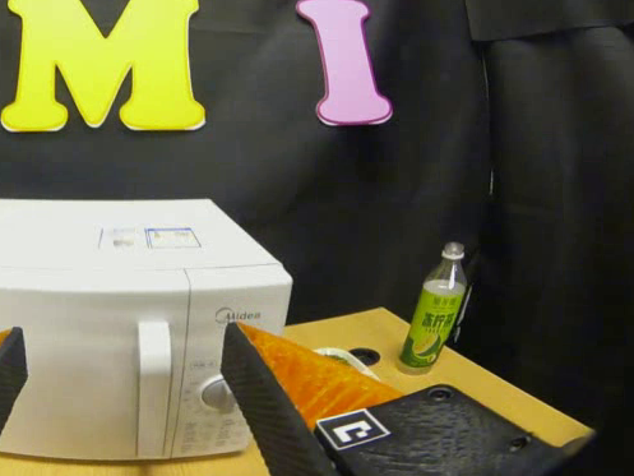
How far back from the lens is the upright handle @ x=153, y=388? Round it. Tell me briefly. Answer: In camera coordinates, the upright handle @ x=153, y=388 has a depth of 10 in.
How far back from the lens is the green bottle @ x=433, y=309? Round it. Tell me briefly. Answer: In camera coordinates, the green bottle @ x=433, y=309 has a depth of 20 in.
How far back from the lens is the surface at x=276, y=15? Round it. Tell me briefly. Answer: In camera coordinates, the surface at x=276, y=15 has a depth of 26 in.
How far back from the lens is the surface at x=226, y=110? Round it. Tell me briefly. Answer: In camera coordinates, the surface at x=226, y=110 has a depth of 26 in.
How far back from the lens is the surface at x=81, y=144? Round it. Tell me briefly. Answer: In camera coordinates, the surface at x=81, y=144 has a depth of 22 in.
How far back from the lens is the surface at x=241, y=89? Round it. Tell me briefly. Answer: In camera coordinates, the surface at x=241, y=89 has a depth of 26 in.
